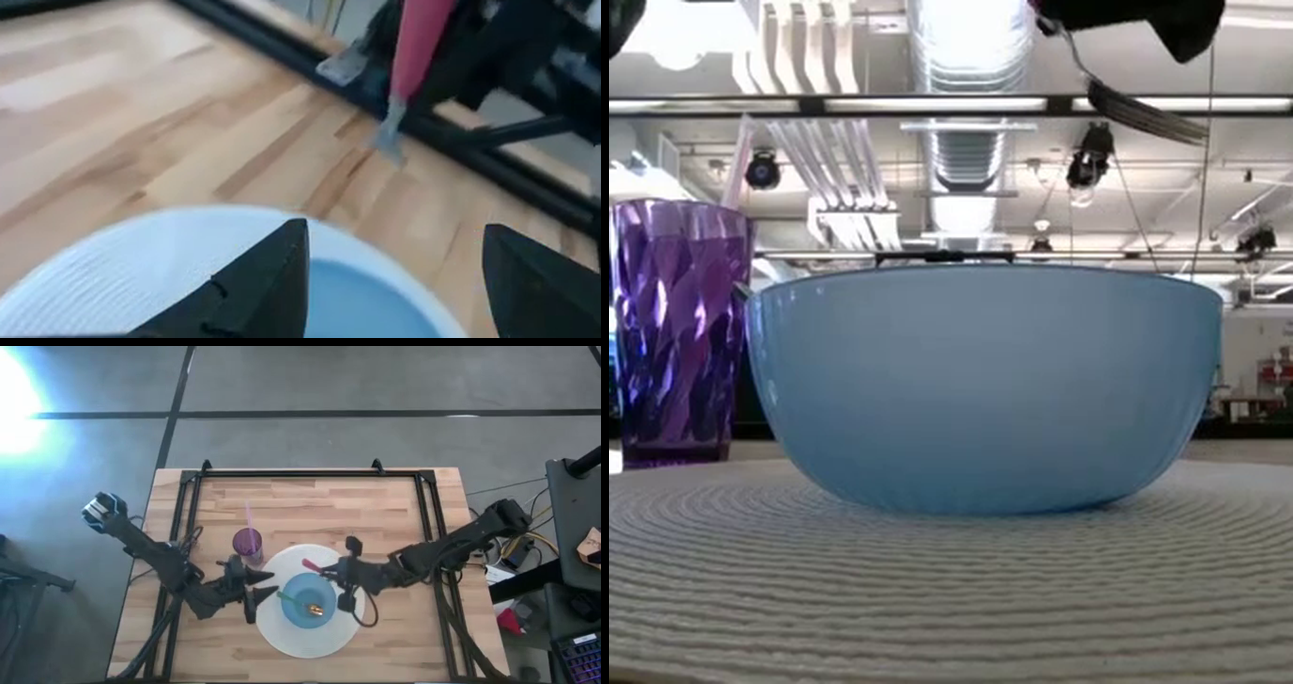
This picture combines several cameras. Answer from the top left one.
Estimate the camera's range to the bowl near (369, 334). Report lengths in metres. 0.343
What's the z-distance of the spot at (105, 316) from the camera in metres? 0.339
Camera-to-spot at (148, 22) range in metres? 0.665
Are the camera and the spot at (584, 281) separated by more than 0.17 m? No
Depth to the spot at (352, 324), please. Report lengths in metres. 0.346
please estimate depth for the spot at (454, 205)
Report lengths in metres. 0.561
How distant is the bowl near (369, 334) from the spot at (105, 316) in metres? 0.179
